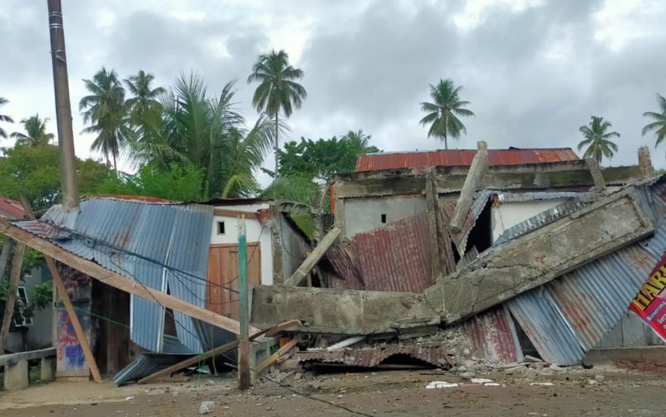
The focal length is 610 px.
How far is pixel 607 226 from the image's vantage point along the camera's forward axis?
10448 mm

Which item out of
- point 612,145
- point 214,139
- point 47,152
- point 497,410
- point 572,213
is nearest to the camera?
point 497,410

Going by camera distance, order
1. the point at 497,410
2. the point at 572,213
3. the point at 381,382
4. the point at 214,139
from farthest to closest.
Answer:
the point at 214,139
the point at 572,213
the point at 381,382
the point at 497,410

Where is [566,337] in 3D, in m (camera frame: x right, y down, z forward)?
(3.80, 2.09, 9.89)

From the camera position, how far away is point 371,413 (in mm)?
7017

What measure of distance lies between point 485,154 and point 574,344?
189 inches

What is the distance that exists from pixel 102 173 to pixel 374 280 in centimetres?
2001

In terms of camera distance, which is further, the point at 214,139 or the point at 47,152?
the point at 47,152

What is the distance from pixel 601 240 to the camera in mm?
10394

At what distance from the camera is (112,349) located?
11910mm

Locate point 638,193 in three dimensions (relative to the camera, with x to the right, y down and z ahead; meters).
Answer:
(5.33, -0.26, 10.58)

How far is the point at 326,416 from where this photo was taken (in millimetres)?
7018

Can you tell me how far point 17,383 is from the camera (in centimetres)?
1051

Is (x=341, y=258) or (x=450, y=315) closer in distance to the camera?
(x=450, y=315)

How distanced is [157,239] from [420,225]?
5.28 metres

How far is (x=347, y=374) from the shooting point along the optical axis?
32.0 ft

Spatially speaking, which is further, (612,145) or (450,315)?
(612,145)

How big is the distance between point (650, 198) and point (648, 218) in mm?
498

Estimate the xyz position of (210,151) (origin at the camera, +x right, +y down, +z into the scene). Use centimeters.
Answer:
(-395, -184, 1967)

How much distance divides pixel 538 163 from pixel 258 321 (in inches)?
267

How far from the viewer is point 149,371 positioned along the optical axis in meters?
10.8

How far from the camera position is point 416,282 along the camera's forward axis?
11.9 meters

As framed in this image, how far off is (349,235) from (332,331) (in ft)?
10.3
